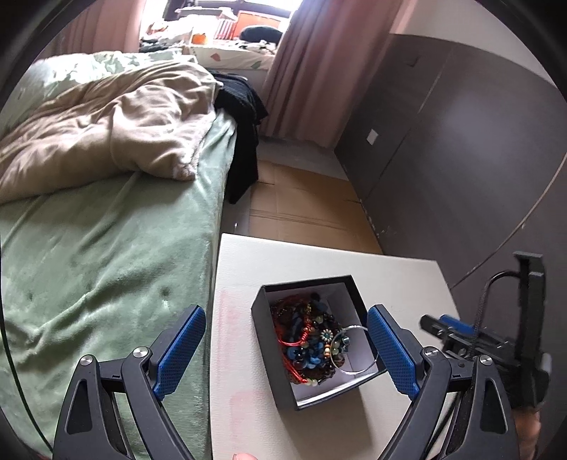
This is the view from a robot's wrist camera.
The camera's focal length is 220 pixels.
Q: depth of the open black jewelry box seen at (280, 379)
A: 157 millimeters
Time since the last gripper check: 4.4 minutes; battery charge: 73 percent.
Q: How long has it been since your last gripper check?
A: It has been 4.4 minutes since my last gripper check.
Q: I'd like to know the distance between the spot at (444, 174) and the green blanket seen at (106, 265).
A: 1062 millimeters
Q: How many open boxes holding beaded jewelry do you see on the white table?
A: One
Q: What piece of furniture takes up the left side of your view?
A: A bed
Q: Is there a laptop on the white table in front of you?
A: No
